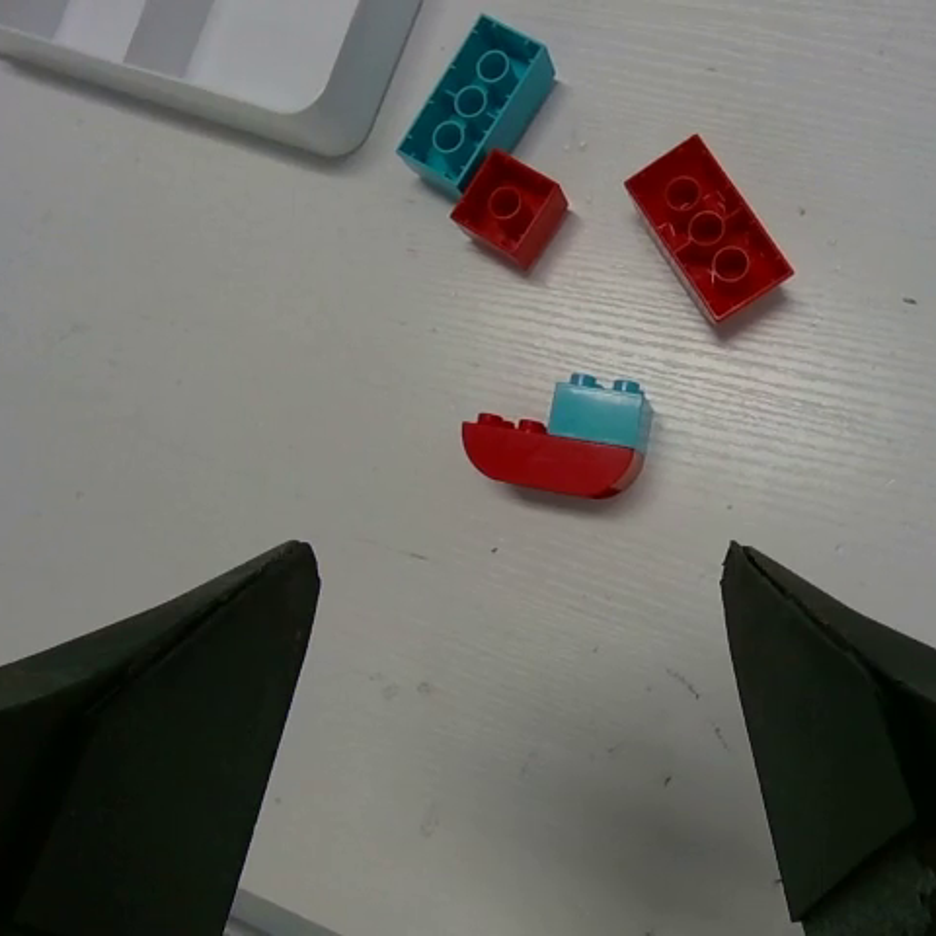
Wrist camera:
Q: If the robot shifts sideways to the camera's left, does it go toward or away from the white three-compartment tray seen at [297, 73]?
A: toward
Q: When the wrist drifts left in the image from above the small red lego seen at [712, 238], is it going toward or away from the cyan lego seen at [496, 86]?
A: toward
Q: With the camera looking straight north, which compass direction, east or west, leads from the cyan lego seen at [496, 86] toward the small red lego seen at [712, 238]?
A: east
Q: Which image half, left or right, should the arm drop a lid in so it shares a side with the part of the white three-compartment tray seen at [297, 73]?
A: left
